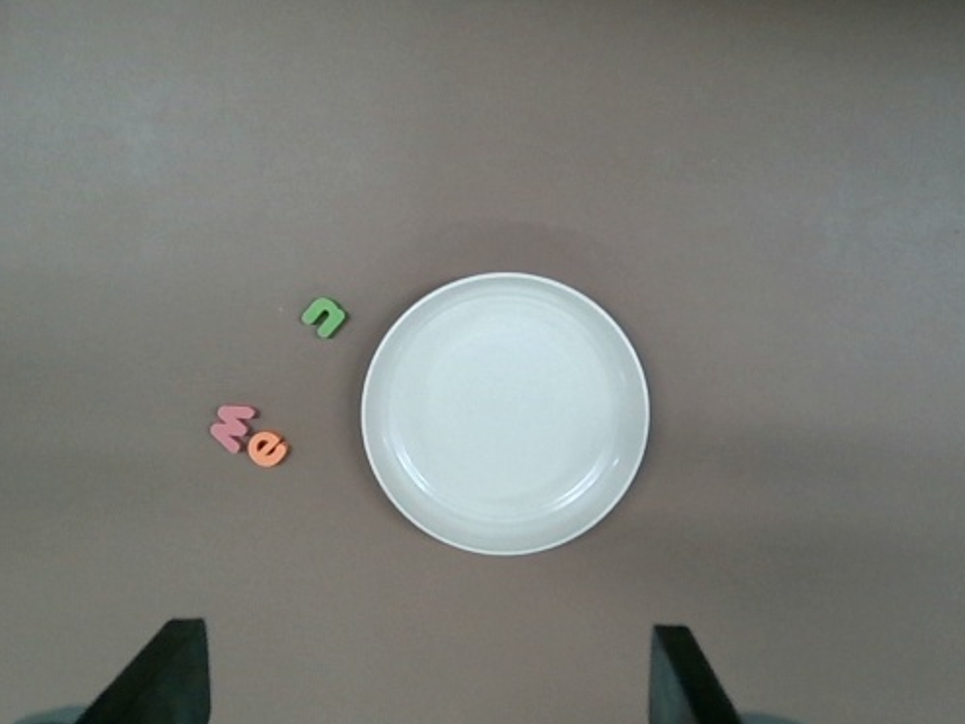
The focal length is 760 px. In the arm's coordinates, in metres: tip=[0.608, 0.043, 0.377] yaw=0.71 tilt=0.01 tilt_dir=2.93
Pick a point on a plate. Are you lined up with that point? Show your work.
Plate: at (504, 411)
Spot straight below the gripper: (468, 394)
Error right in the image: about 0.026 m
Error up in the image: about -0.013 m
Image right, in the arm's axes = (cos(yaw), sin(yaw)) = (cos(0.71), sin(0.71)) = (0.758, 0.652)
Image up, in the arm's axes = (-sin(yaw), cos(yaw)) = (-0.652, 0.758)
Move = error right * image right + error up * image up = 0.026 * (0.758, 0.652) + (-0.013) * (-0.652, 0.758) = (0.028, 0.007) m
New position = tip + move = (0.608, 0.043) + (0.028, 0.007) = (0.636, 0.050) m
Distance to move = sqrt(0.028^2 + 0.007^2) = 0.029 m
Lined up (within 0.02 m)? 0.029 >= 0.02, so no
